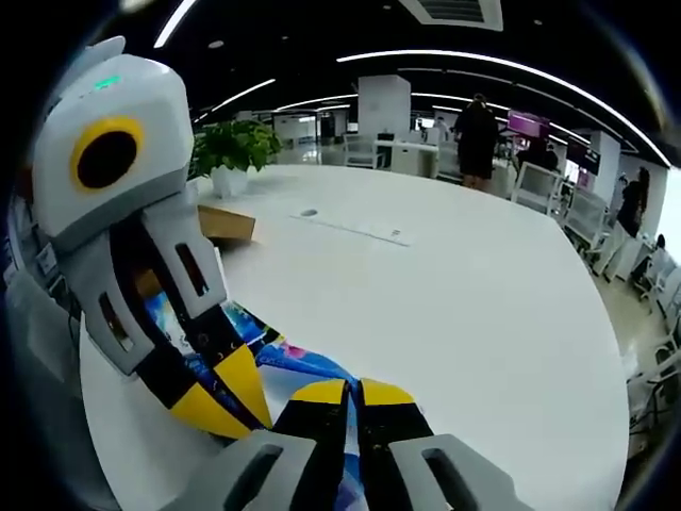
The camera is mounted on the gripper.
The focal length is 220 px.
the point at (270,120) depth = 471.9 centimeters
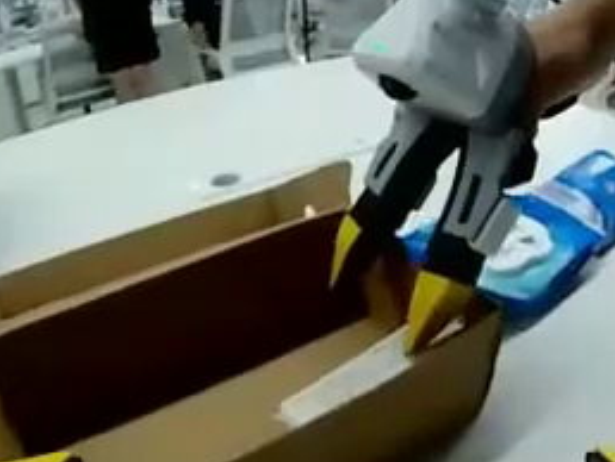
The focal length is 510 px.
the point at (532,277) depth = 37.7 centimeters
